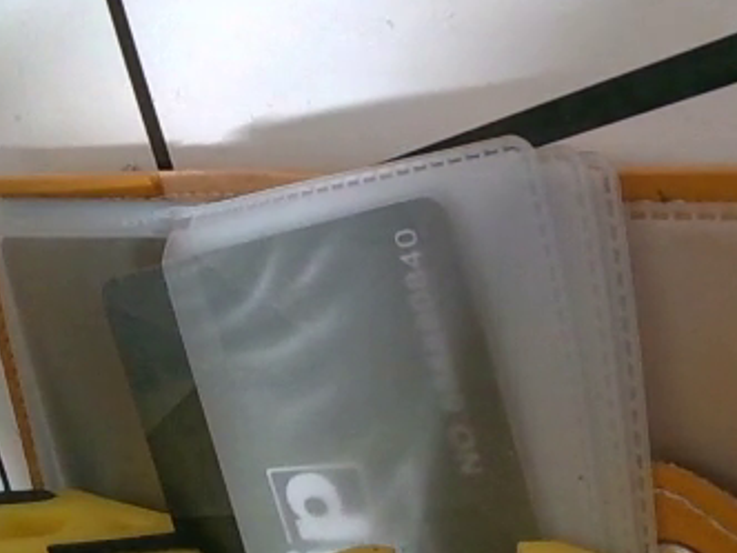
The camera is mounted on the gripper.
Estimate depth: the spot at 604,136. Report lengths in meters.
0.081 meters
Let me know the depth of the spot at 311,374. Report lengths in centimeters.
10.2 centimeters
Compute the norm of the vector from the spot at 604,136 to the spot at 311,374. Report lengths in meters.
0.043 meters
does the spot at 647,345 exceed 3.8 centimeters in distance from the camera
yes
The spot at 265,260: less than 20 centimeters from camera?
yes
